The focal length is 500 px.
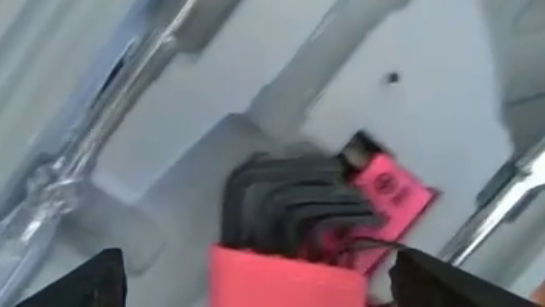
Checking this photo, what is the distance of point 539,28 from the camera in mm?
139

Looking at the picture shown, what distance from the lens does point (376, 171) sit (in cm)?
12.6

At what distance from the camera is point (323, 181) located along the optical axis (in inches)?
4.86

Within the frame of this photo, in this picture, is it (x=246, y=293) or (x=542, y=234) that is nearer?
(x=246, y=293)

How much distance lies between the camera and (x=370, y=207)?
125mm

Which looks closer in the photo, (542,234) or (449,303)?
(449,303)

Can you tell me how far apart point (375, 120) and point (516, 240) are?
0.06 m

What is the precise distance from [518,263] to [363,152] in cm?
6.1

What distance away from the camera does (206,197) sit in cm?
12.6

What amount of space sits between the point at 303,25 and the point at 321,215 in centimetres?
4.5

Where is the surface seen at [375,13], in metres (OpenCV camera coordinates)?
(0.024, -0.033, 0.126)

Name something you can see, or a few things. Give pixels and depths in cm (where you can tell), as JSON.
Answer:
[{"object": "pink holder", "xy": [310, 289], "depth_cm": 11.8}, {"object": "clear-handled screwdriver", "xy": [48, 200]}]

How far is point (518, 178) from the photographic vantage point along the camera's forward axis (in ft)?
0.47

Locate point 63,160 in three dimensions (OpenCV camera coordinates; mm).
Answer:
(-51, 2, 118)

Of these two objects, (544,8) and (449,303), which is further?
(544,8)

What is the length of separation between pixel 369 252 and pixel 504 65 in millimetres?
61

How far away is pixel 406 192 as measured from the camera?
128 mm

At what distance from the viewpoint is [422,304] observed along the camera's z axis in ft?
0.32
